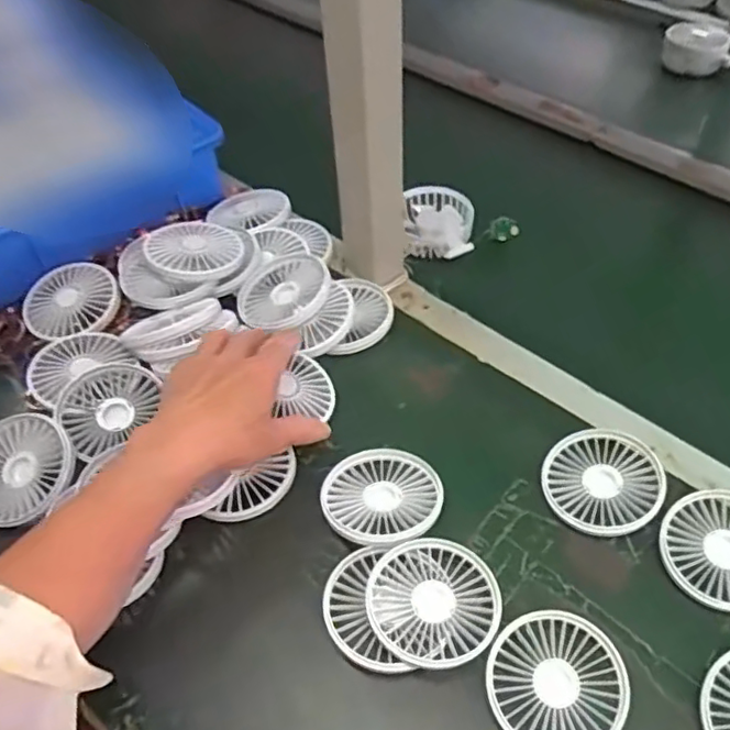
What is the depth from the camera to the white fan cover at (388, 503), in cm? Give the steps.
Edge pixels: (319, 497), (443, 497)
Physical size across the view ≈ 9.2 cm
Apparent size = 443 − 319 = 124 px
Focal length ≈ 640 px
Depth = focal length × physical size / apparent size = 640 × 9.2 / 124 = 47.5 cm
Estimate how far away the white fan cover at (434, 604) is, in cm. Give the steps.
Edge pixels: (365, 604), (502, 604)
Physical size across the view ≈ 9.2 cm
Apparent size = 502 − 365 = 137 px
Depth = focal length × physical size / apparent size = 640 × 9.2 / 137 = 43.0 cm
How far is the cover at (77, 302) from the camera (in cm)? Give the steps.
Edge pixels: (22, 304), (121, 304)
Physical size across the view ≈ 9.2 cm
Apparent size = 121 − 22 = 99 px
Depth = focal length × physical size / apparent size = 640 × 9.2 / 99 = 59.5 cm
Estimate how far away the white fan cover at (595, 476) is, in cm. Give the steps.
Edge pixels: (540, 483), (667, 483)
Physical size across the view ≈ 9.7 cm
Apparent size = 667 − 540 = 127 px
Depth = focal length × physical size / apparent size = 640 × 9.7 / 127 = 48.9 cm
